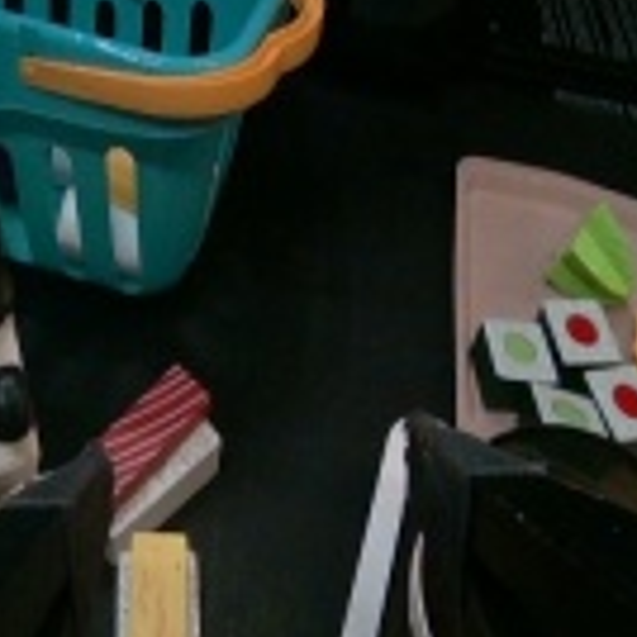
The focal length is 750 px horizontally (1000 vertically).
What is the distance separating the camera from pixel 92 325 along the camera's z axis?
1.410 ft

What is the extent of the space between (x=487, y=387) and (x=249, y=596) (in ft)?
0.564

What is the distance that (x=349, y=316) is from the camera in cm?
47.6

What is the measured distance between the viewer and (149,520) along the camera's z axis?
0.356 m

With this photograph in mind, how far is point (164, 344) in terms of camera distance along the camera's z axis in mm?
434

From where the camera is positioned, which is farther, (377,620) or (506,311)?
(506,311)

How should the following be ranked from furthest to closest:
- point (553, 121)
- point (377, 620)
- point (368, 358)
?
point (553, 121) > point (368, 358) > point (377, 620)

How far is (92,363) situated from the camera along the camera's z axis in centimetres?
41.5

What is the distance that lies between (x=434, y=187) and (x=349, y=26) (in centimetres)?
12.7

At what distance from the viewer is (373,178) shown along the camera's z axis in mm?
556

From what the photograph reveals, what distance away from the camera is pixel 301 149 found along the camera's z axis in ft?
1.831

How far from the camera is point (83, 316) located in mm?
432

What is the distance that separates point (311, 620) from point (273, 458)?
0.073m

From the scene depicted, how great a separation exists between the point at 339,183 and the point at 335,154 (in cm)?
2.5

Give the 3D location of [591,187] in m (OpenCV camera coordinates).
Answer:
(0.200, -0.072, 0.582)

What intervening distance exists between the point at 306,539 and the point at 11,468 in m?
0.175

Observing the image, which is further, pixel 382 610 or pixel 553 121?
pixel 553 121

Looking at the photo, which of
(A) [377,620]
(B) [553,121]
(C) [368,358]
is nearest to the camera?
(A) [377,620]

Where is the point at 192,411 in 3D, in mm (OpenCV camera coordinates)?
(-64, 35, 374)

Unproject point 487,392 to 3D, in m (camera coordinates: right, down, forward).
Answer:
(0.096, 0.032, 0.447)

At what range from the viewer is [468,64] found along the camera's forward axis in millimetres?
651

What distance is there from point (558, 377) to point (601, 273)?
0.078 m

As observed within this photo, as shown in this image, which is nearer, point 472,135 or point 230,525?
point 230,525
